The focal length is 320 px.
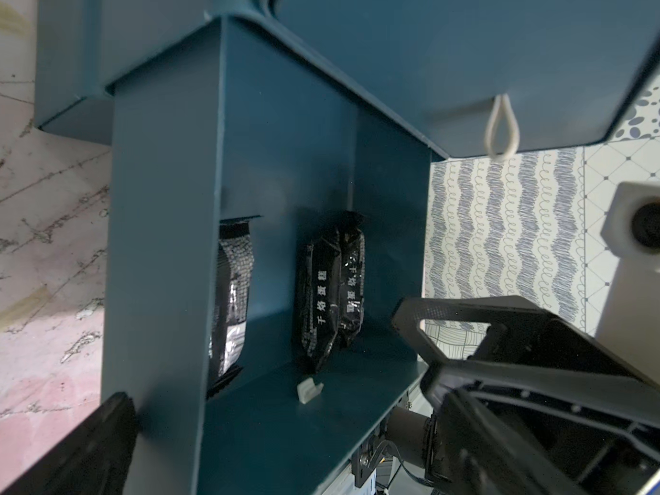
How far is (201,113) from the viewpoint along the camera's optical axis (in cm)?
7.2

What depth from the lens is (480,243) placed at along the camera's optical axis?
74.7 cm

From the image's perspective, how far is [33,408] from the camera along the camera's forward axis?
14.8 centimetres

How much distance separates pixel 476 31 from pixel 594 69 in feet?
0.144

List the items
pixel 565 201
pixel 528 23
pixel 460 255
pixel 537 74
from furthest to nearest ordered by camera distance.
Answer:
pixel 460 255 → pixel 565 201 → pixel 537 74 → pixel 528 23

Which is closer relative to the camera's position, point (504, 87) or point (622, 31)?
point (622, 31)

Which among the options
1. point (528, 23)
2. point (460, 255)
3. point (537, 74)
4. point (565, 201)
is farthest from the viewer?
point (460, 255)

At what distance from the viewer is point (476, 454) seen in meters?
0.089

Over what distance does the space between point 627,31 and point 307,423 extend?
0.544 feet

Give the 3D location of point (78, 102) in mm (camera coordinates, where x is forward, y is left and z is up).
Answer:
(106, 94, 51)

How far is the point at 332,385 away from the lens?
191 millimetres

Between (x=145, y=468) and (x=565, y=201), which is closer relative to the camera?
(x=145, y=468)

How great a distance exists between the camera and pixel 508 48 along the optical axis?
0.087 m

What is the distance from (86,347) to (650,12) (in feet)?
0.806

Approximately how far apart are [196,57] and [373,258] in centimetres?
19.9

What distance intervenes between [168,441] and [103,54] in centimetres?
11.3

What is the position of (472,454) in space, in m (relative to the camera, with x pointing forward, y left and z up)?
(0.091, -0.035, -0.049)

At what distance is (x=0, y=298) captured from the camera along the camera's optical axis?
5.27 inches

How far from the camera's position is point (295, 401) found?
0.170 metres

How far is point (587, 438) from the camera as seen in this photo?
0.469 ft

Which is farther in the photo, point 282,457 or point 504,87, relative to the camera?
point 282,457

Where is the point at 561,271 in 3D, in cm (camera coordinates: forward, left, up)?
(67.6, -43.0, -4.0)

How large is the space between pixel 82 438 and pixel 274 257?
0.126 meters
